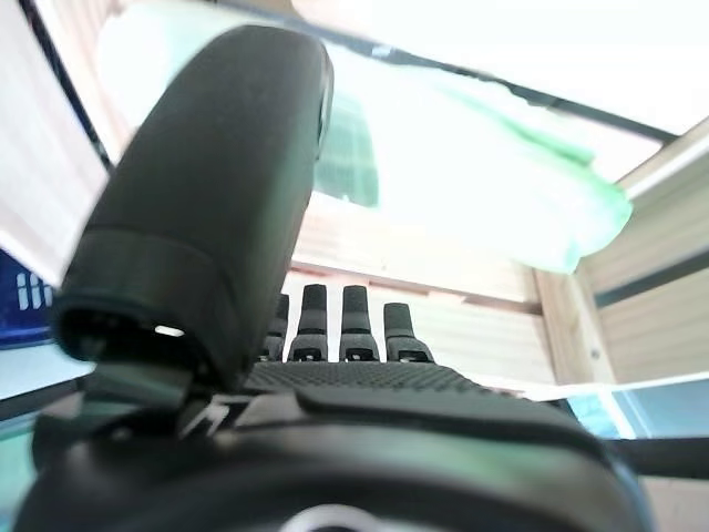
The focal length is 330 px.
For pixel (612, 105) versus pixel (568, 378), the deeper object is pixel (568, 378).
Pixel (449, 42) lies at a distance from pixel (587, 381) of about 26.5 centimeters.
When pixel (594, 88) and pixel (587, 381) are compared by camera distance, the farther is pixel (587, 381).
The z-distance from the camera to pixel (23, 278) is 52.2 centimeters.
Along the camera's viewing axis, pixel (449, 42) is 17.6 centimeters out.
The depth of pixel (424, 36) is 17.3 centimeters.
